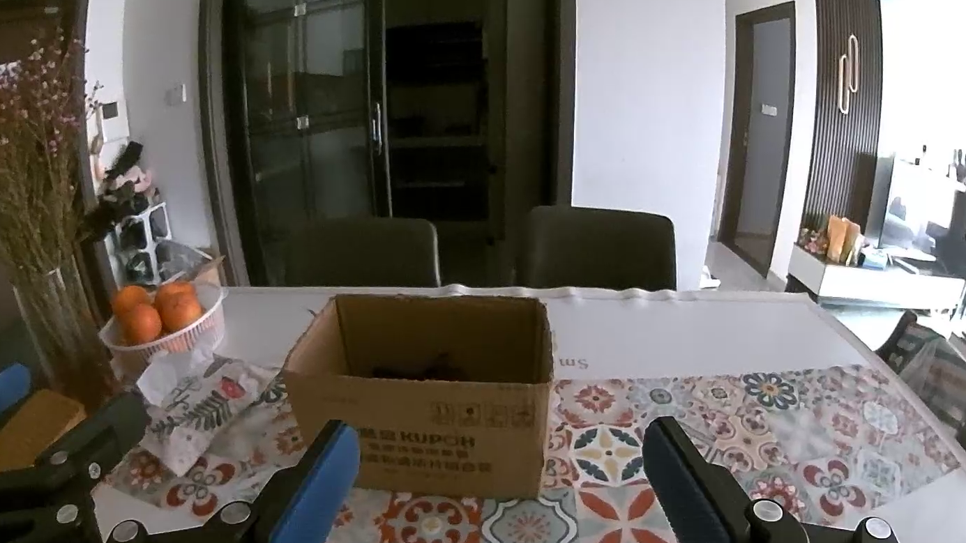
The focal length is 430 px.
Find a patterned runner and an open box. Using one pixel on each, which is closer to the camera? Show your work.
Patterned runner: pixel (737, 429), depth ~ 46.9 cm
Open box: pixel (423, 408), depth ~ 33.9 cm
Comparison: 33.9 < 46.9
Closer to the camera: open box
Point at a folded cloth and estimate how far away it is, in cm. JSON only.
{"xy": [207, 415], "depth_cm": 42.3}
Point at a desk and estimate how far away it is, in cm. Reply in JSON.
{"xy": [702, 331], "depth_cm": 68.9}
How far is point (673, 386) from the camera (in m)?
0.557
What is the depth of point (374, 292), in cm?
83.2
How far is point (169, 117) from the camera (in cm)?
139.9
